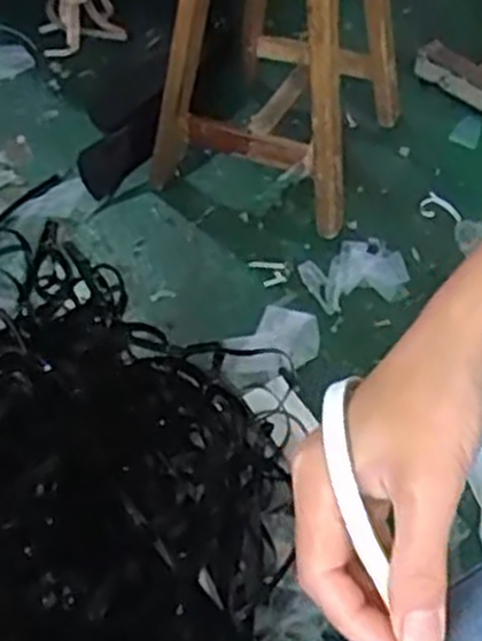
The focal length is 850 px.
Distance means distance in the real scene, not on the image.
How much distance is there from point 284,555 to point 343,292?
1.267ft

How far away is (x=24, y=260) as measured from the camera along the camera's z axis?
123.8 centimetres

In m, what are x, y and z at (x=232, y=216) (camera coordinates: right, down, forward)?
(-0.012, -0.160, 1.292)

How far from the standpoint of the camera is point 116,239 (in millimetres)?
1259

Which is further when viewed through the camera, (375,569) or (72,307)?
(72,307)

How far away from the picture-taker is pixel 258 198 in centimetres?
130.8

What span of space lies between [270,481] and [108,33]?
3.443ft

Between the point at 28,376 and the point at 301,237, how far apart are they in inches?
19.56

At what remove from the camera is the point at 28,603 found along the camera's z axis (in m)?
0.79

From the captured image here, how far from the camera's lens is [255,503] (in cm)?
97.5

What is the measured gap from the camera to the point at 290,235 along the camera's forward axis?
1247 mm

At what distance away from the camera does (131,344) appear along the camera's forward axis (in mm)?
1080

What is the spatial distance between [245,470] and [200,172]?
1.843ft

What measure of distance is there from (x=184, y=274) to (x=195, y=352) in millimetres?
183

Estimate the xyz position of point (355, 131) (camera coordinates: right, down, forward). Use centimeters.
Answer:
(19.1, -31.6, 139.4)

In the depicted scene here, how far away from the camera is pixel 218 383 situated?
3.406ft

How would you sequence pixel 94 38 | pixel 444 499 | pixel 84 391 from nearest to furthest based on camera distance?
1. pixel 444 499
2. pixel 84 391
3. pixel 94 38

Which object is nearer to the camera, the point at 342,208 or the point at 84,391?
the point at 84,391

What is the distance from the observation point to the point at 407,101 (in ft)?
4.62

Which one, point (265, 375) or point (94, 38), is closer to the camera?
point (265, 375)

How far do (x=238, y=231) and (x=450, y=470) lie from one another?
0.99 meters

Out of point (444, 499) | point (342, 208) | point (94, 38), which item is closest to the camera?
point (444, 499)

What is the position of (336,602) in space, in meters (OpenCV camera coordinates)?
(0.034, 0.099, 0.308)
